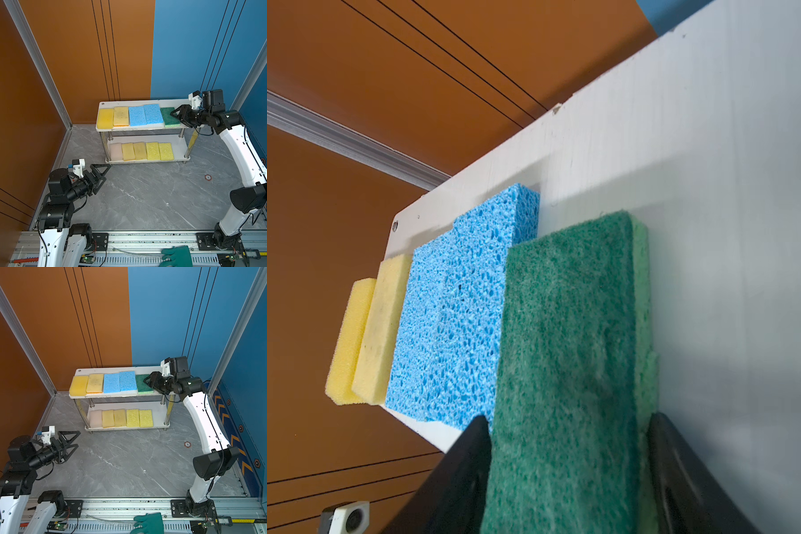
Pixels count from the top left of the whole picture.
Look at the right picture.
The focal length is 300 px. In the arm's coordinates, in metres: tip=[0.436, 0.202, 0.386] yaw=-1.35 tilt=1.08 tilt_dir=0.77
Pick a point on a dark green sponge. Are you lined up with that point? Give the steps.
Dark green sponge: pixel (568, 314)
Going straight down, the gripper lands at: (574, 428)
Error right in the picture ≈ -0.002 m
Error up in the picture ≈ 0.035 m
Picture right, in the arm's axes = (cos(yaw), sin(yaw)) = (cos(-1.35), sin(-1.35)) = (0.219, -0.976)
Picture up, in the arm's axes = (-sin(yaw), cos(yaw)) = (0.976, 0.219)
Move = error right × picture right + error up × picture up = -0.002 × (0.219, -0.976) + 0.035 × (0.976, 0.219) = (0.034, 0.010) m
Target = tip + move = (0.436, 0.202) + (0.034, 0.010) = (0.470, 0.212) m
Length of the move = √(0.034² + 0.010²) = 0.035 m
Lined up (within 0.02 m)? 0.035 ≥ 0.02, so no
